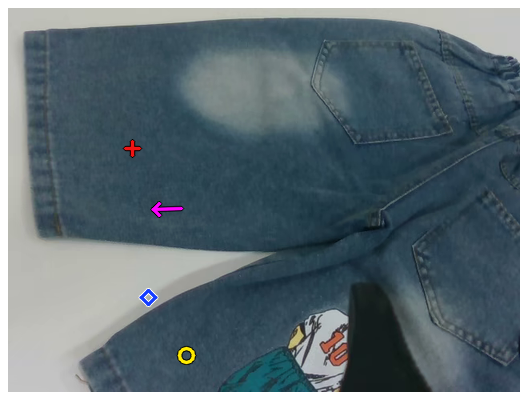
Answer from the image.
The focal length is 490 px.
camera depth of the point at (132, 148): 9.7 inches.
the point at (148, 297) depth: 8.8 inches.
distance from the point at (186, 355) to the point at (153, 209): 2.7 inches.
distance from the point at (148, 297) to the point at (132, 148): 3.0 inches.
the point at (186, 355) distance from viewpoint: 8.5 inches.
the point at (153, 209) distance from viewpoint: 9.4 inches.
